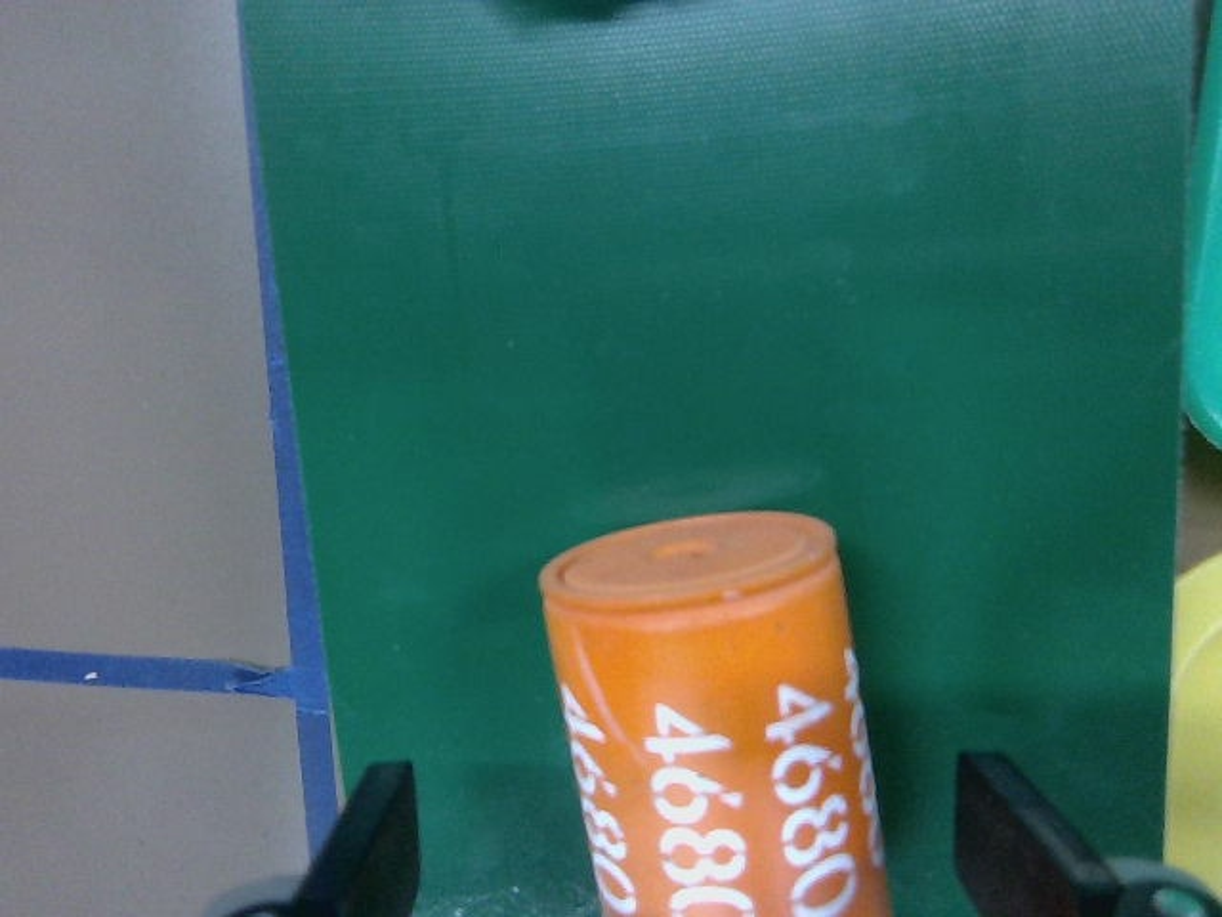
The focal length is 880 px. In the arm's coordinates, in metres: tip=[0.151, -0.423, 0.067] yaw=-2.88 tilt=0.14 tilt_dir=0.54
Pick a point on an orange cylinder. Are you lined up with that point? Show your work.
Orange cylinder: pixel (697, 631)
Spot straight below the gripper: (682, 784)
Offset right in the picture ≈ 0.005 m
Offset up in the picture ≈ 0.040 m
Picture right, in the arm's axes = (cos(yaw), sin(yaw)) = (cos(-2.88), sin(-2.88)) = (-0.966, -0.259)
Picture up, in the arm's axes = (-sin(yaw), cos(yaw)) = (0.259, -0.966)
Move = offset right × picture right + offset up × picture up = 0.005 × (-0.966, -0.259) + 0.040 × (0.259, -0.966) = (0.006, -0.040) m
Goal = tip + move = (0.151, -0.423) + (0.006, -0.040) = (0.157, -0.463) m
Length of the move = √(0.006² + (-0.040)²) = 0.040 m
Lined up (within 0.02 m)? 0.040 ≥ 0.02, so no
